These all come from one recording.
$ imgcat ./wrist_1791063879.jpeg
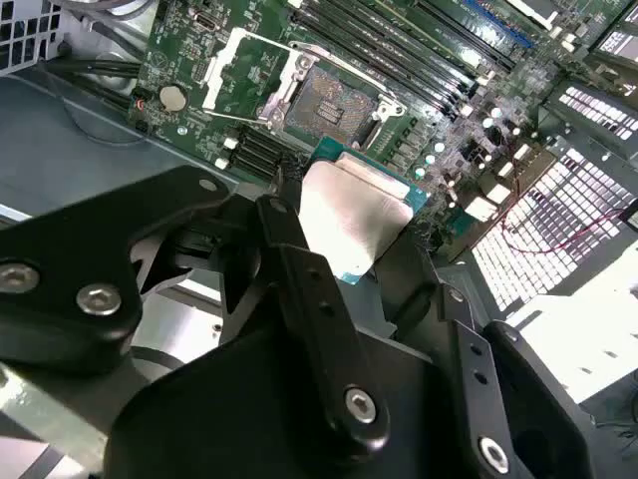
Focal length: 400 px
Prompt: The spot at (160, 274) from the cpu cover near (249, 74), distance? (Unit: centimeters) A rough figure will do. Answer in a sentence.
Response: The segment joining the spot at (160, 274) and the cpu cover near (249, 74) has a length of 24 cm.

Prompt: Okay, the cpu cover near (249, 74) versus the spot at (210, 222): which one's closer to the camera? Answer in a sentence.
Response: Checking the cpu cover near (249, 74) against the spot at (210, 222), the one with less depth is the spot at (210, 222).

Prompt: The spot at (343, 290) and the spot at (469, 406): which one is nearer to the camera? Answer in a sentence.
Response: Between the spot at (343, 290) and the spot at (469, 406), the one that comes first in depth is the spot at (469, 406).

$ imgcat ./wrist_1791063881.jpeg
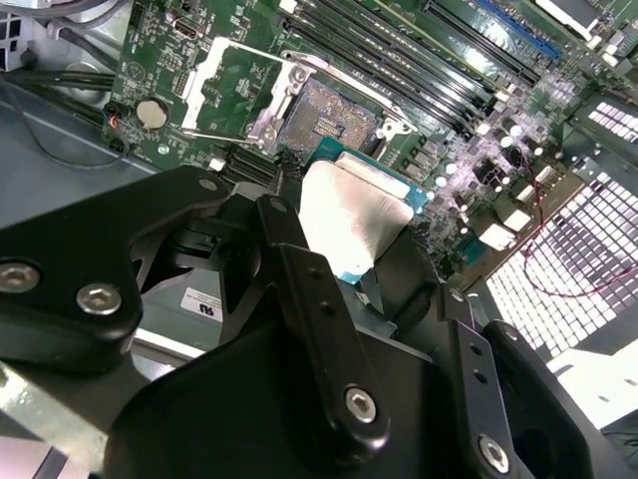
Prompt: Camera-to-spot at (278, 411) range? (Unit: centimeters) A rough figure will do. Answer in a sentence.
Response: Relative to the camera, the spot at (278, 411) sits at a depth of 6 cm.

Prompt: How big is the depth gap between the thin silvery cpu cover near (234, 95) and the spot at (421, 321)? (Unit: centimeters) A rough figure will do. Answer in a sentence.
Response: The range offset of the thin silvery cpu cover near (234, 95) beyond the spot at (421, 321) is 15 cm.

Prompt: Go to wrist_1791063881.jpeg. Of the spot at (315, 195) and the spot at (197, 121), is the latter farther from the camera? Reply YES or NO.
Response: YES

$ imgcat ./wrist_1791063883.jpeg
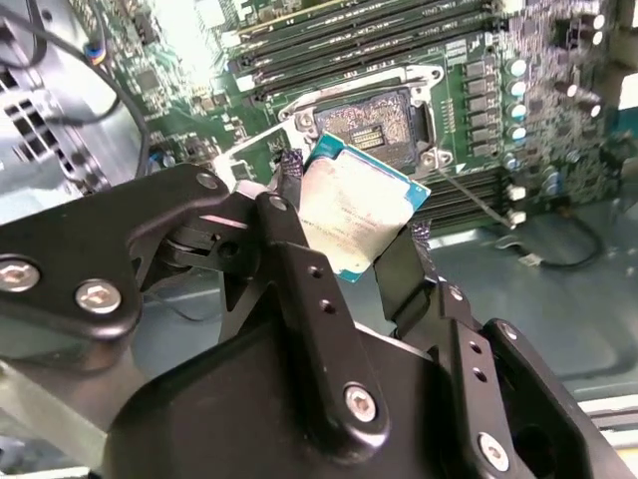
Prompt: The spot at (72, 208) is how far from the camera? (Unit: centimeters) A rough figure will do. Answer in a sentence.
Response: The photo places the spot at (72, 208) at a depth of 7 cm.

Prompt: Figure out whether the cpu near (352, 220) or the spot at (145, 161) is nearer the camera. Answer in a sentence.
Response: Of the spot at (145, 161) and the cpu near (352, 220), the one in front from the camera's view is the cpu near (352, 220).

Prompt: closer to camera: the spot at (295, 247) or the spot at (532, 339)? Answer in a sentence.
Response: Of the spot at (295, 247) and the spot at (532, 339), the lower depth value goes to the spot at (295, 247).

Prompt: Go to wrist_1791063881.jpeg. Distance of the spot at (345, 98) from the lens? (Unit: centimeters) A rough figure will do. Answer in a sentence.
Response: The photo places the spot at (345, 98) at a depth of 27 cm.

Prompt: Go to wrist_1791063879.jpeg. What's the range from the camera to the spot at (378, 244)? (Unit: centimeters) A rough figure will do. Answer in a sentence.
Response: The distance from the camera to the spot at (378, 244) comes out to 16 cm.

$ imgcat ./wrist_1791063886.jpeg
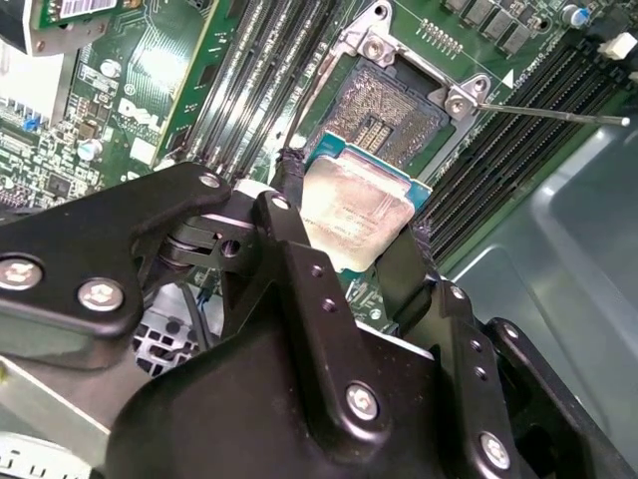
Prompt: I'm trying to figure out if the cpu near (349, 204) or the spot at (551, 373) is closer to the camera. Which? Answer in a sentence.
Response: Of the cpu near (349, 204) and the spot at (551, 373), the one in front from the camera's view is the spot at (551, 373).

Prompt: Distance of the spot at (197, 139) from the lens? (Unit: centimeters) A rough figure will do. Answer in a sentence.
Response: The photo places the spot at (197, 139) at a depth of 19 cm.

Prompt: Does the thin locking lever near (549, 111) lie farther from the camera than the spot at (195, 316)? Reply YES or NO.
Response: NO

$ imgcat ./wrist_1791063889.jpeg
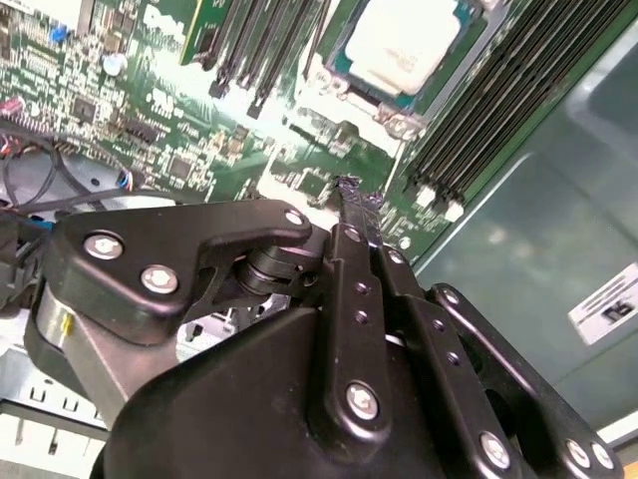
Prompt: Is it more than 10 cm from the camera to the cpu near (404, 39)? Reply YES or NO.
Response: YES

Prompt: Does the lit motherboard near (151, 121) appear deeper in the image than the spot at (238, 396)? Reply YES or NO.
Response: YES

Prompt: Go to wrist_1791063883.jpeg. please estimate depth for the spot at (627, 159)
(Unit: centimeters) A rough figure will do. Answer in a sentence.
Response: Along the camera's viewing axis, the spot at (627, 159) is 24 cm out.

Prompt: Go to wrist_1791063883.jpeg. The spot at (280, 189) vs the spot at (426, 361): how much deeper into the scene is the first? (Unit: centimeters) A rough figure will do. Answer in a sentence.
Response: With the spot at (426, 361) set to zero depth, the spot at (280, 189) sits at 4 cm.

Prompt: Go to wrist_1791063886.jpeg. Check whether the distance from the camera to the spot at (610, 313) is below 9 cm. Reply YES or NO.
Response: NO

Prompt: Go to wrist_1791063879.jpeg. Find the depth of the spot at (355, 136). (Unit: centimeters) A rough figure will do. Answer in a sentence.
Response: The z-distance from the camera to the spot at (355, 136) is 32 cm.

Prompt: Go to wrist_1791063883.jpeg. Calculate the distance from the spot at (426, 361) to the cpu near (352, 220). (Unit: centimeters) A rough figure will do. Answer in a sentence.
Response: The direct distance between the spot at (426, 361) and the cpu near (352, 220) works out to 7 cm.

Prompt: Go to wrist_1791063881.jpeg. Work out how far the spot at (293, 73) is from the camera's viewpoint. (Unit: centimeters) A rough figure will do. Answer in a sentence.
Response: The depth at the spot at (293, 73) is 26 cm.

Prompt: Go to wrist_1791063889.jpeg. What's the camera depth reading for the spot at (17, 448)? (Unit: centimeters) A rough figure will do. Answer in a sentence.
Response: Judging by eye, the spot at (17, 448) is 50 cm from the camera.

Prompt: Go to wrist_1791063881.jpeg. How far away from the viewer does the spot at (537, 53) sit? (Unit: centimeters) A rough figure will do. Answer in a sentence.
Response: The z-distance from the camera to the spot at (537, 53) is 25 cm.

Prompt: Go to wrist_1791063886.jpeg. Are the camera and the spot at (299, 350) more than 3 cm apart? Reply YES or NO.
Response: YES

